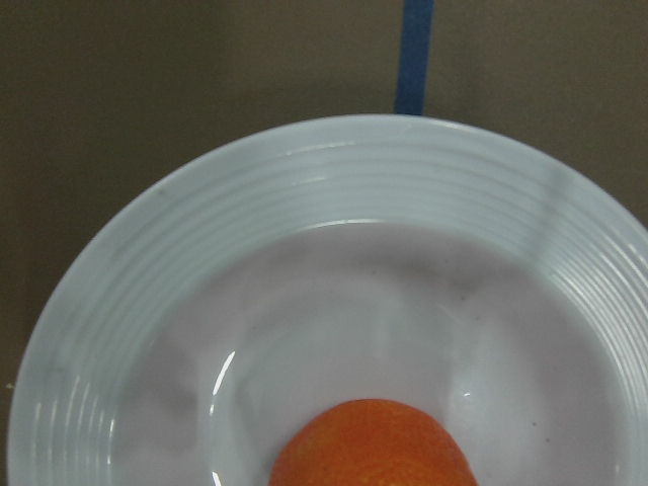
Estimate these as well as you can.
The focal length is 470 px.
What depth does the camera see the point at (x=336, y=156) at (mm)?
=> 131 millimetres
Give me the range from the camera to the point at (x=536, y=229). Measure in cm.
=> 13.5 centimetres
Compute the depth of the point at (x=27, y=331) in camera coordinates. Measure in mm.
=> 170 millimetres
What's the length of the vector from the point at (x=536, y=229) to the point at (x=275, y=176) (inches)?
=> 3.0 inches
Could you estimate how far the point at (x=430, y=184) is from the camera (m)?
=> 0.133 metres
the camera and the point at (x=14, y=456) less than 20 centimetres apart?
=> Yes
